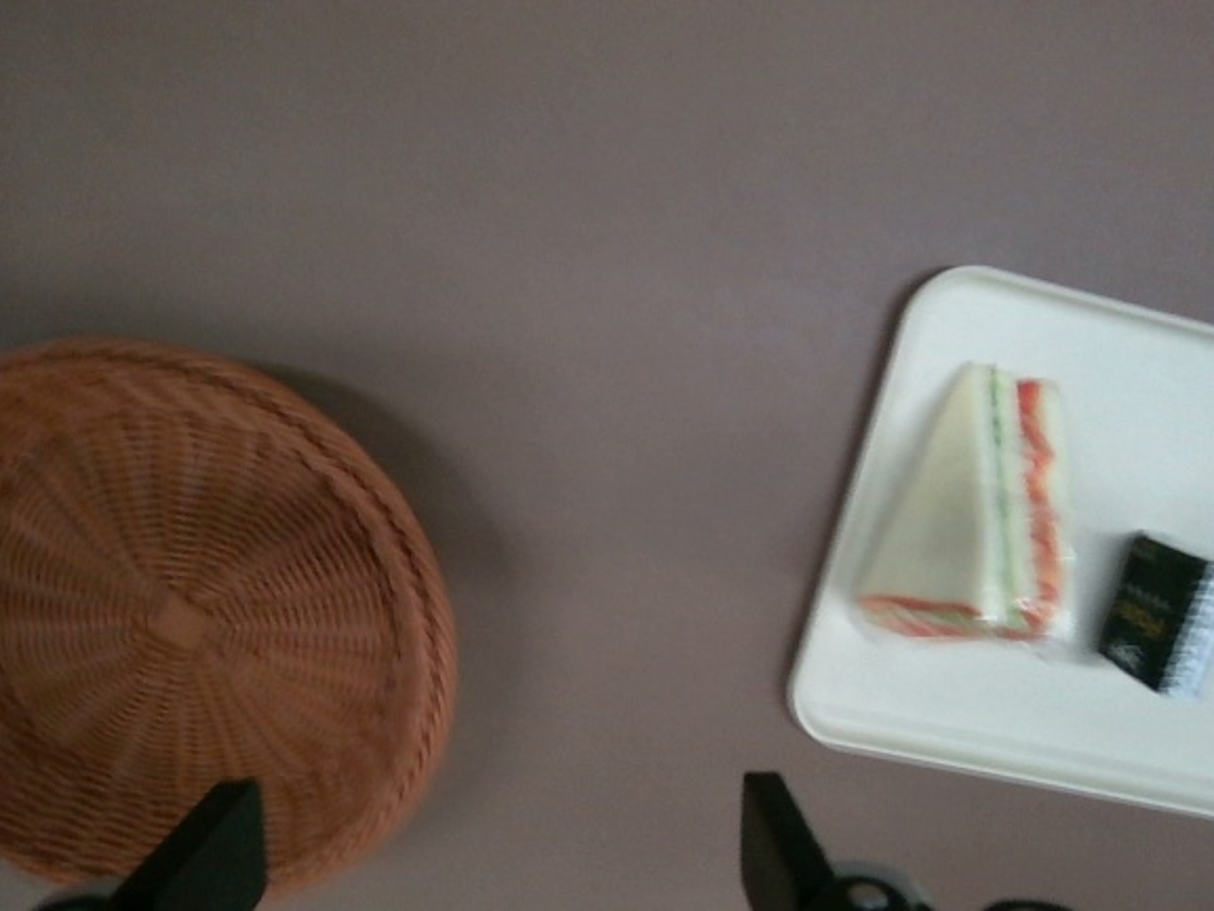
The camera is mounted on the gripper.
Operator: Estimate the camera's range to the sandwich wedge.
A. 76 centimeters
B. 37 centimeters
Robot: B.
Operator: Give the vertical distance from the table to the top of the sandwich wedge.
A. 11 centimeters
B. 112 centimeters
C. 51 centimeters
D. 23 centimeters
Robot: A.
